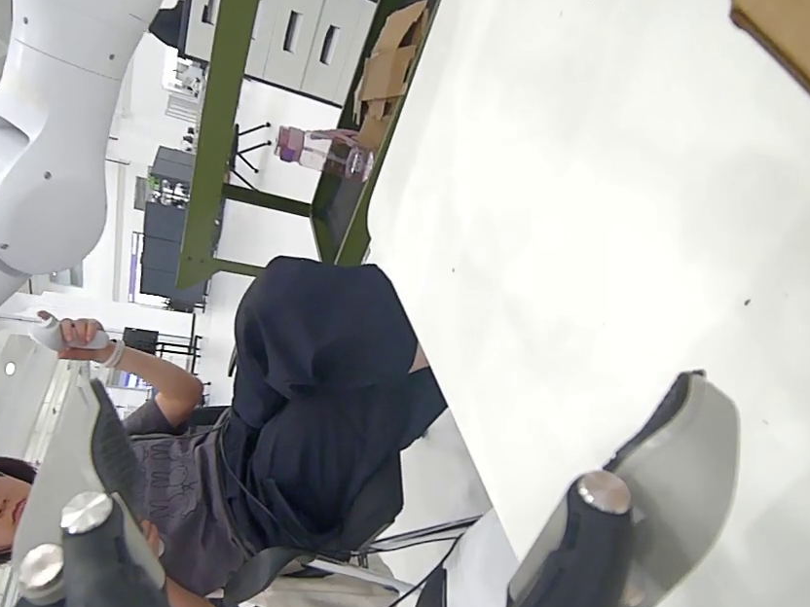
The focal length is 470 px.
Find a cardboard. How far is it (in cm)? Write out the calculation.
Position in the image: (387, 70)
Edges: (362, 146), (408, 6)
Size in pixels = sqrt((408 - 362)^2 + (146 - 6)^2) = 147 px
True size: about 25.2 cm
Depth = focal length * true size / size in pixels = 470 * 25.2 / 147 = 80.6 cm
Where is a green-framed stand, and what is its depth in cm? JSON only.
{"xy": [227, 62], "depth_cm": 63.1}
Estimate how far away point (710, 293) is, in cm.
16.9
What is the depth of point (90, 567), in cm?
7.1
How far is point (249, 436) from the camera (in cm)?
82.8
